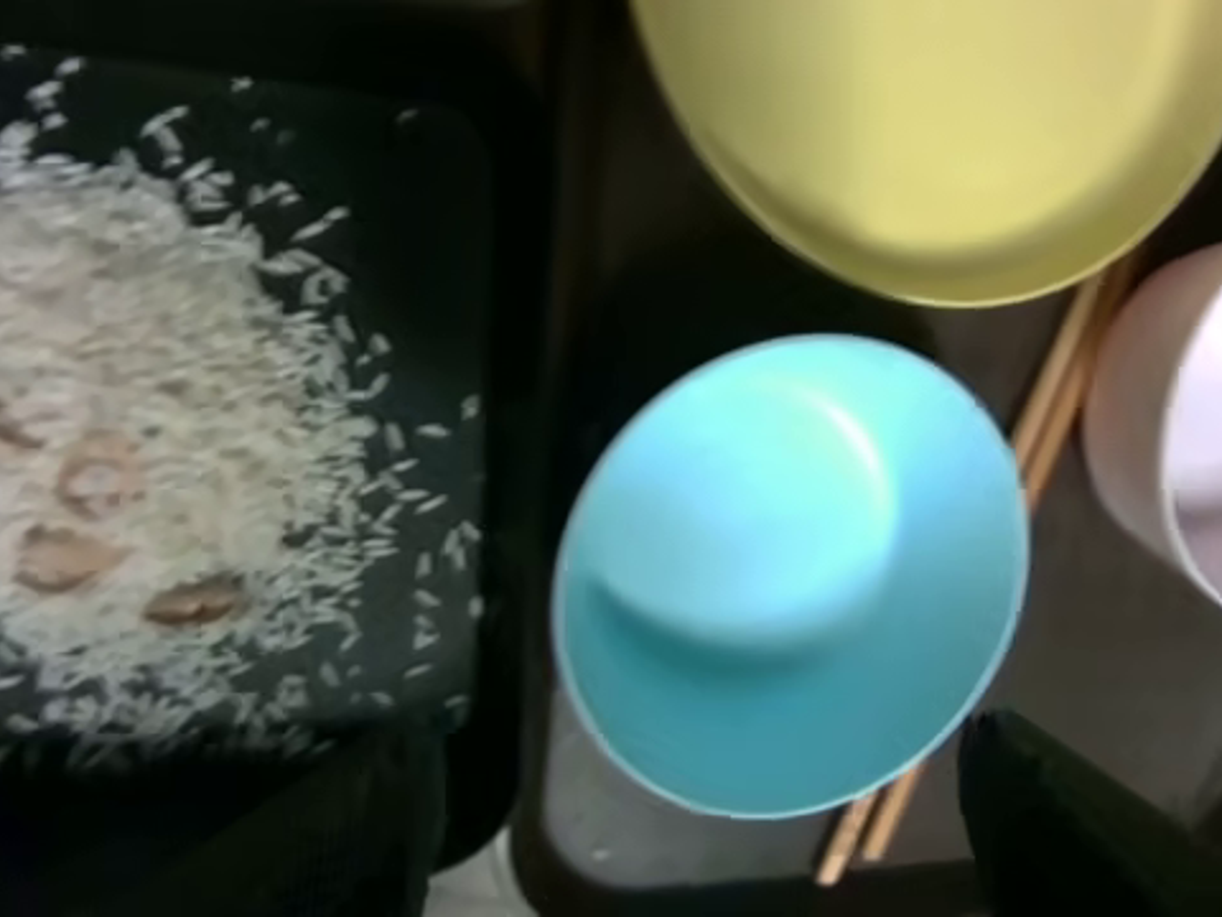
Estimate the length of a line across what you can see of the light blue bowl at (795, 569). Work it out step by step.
Actual span ≈ 12.1 cm
Edge pixels: (611, 756), (971, 396)
Span in the image = √((971 − 611)² + (756 − 396)²) = 509 px
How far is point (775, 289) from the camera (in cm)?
22.7
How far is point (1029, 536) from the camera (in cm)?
26.9
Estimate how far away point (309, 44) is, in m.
0.183
